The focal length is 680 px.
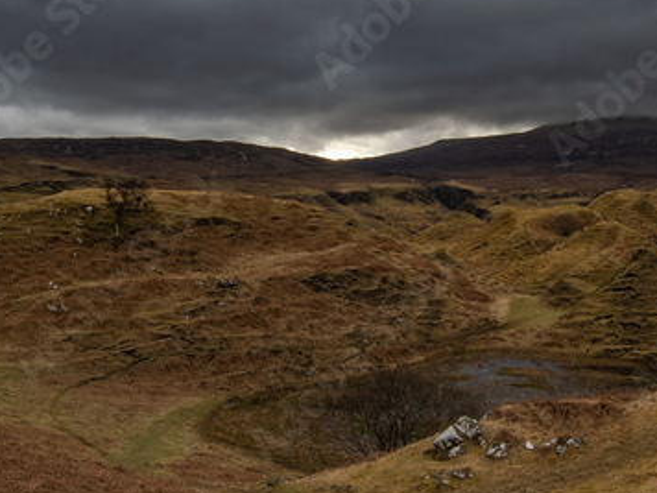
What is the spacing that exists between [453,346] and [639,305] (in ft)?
69.7

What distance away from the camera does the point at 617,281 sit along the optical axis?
238 ft

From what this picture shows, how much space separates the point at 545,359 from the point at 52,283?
134 ft

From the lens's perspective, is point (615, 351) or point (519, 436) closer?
point (519, 436)

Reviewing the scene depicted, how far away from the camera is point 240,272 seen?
6708cm

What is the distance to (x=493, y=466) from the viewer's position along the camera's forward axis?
28492 mm

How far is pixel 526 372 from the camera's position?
187 ft

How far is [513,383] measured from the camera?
177 ft

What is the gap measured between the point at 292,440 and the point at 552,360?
2722 centimetres

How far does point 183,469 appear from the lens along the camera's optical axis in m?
35.1

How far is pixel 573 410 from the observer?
32087 millimetres

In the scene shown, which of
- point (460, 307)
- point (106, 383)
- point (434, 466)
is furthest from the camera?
point (460, 307)

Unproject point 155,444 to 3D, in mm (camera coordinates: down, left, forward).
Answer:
(9862, 7730, 39994)

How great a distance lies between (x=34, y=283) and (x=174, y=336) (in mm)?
12842

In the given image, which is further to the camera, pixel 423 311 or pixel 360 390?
pixel 423 311

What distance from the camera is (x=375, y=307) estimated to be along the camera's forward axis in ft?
221

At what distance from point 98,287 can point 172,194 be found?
68.5 ft

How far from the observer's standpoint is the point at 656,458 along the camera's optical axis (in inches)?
968

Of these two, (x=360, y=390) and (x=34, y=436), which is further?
(x=360, y=390)

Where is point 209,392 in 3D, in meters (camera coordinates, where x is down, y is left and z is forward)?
(9.55, 6.77, 51.05)

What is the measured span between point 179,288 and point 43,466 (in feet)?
110

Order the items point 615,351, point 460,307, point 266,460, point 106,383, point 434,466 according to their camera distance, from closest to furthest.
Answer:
point 434,466 → point 266,460 → point 106,383 → point 615,351 → point 460,307

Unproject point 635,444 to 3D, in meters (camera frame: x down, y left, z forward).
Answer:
(8.69, -13.29, 27.70)
